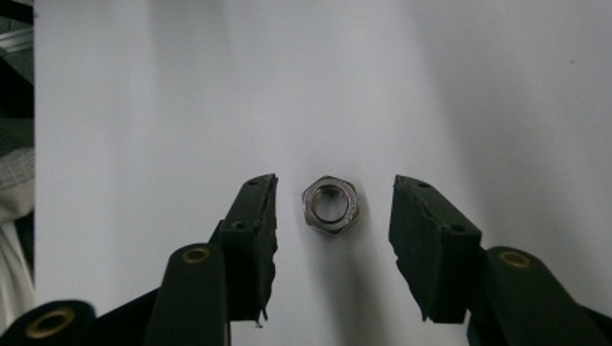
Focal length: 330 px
<question>Is the small steel hex nut at <330, 205> less than 300 millimeters from the camera?</question>
<answer>Yes</answer>
<question>Is the spot at <391, 301> less than 230 millimeters from the camera?</question>
<answer>Yes</answer>
<question>Is the spot at <54, 253> less than 200 millimeters from the camera?</question>
<answer>Yes</answer>
<question>Is the spot at <423, 80> less than 350 millimeters from the camera?</question>
<answer>Yes</answer>
<question>Is the spot at <281, 325> less than 100 millimeters from the camera?</question>
<answer>No</answer>
<question>Is the spot at <106, 104> less than 120 millimeters from the camera?</question>
<answer>No</answer>
<question>Depth of the spot at <29, 197> from the viewer in mm?</question>
<answer>232</answer>
